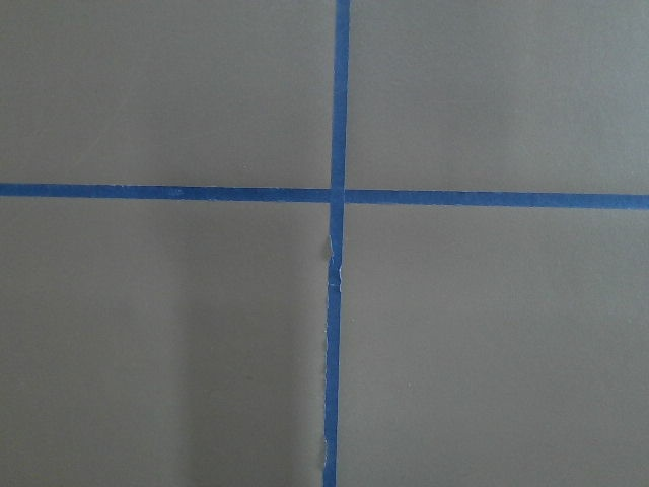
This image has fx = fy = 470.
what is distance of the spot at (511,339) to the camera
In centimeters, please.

34.3cm

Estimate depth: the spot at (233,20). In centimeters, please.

34.1cm

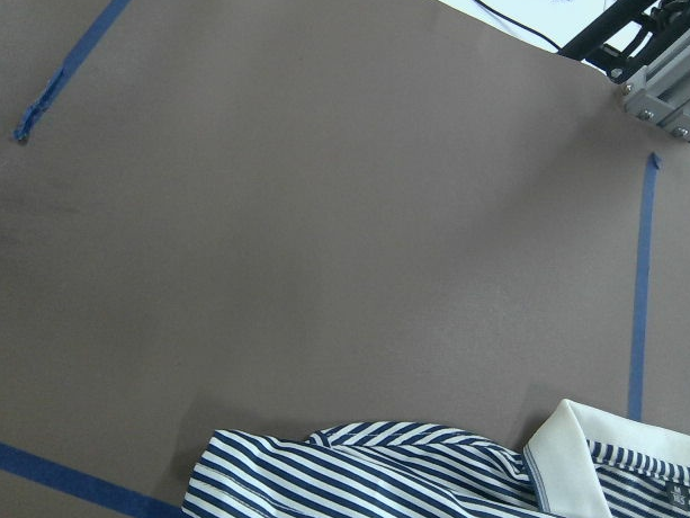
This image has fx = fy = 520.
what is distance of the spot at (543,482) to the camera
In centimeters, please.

27.8cm

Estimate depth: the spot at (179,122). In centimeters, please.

32.1cm

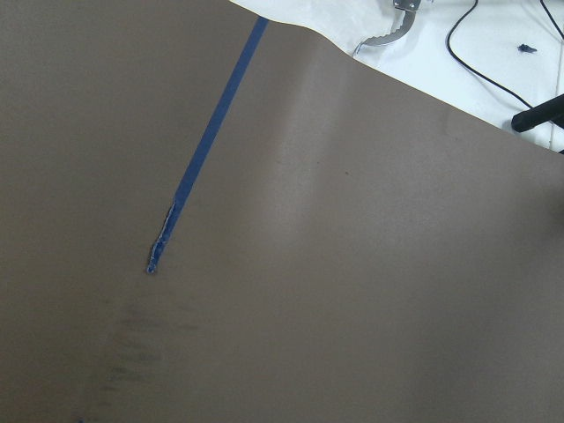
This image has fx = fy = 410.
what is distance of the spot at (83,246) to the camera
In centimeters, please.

29.7cm

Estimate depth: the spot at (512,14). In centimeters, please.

62.6cm

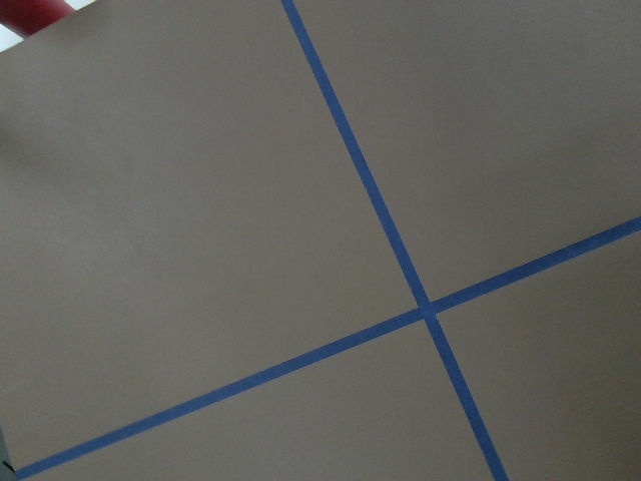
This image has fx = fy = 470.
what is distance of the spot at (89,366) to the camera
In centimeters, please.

42.0cm

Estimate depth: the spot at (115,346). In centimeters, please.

41.8cm

